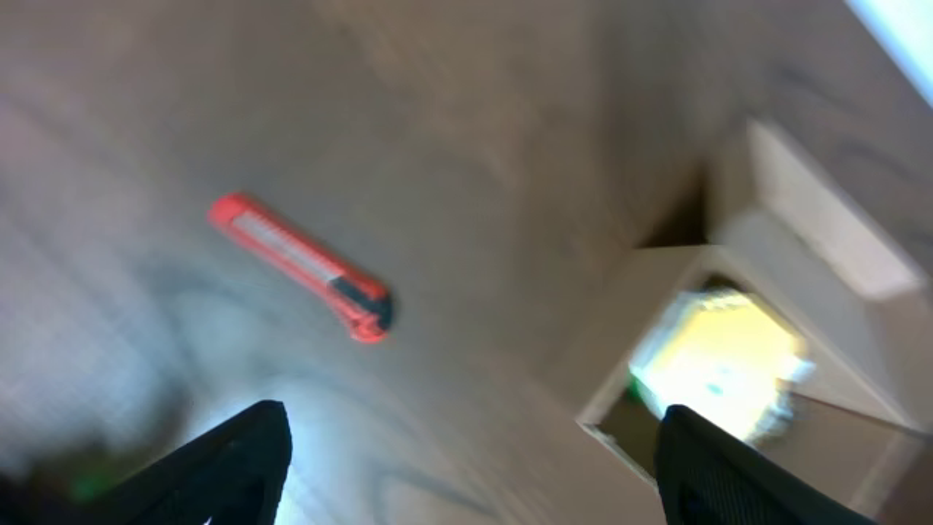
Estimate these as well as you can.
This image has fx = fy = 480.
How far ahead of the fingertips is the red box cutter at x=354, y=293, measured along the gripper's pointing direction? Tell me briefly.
0.229 meters in the pointing direction.
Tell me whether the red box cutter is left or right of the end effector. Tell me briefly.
Easy: left.
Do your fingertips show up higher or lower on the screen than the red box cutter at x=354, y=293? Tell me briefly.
The fingertips are lower in the image.
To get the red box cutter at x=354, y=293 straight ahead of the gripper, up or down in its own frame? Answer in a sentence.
Go down.
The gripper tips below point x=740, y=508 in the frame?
No.
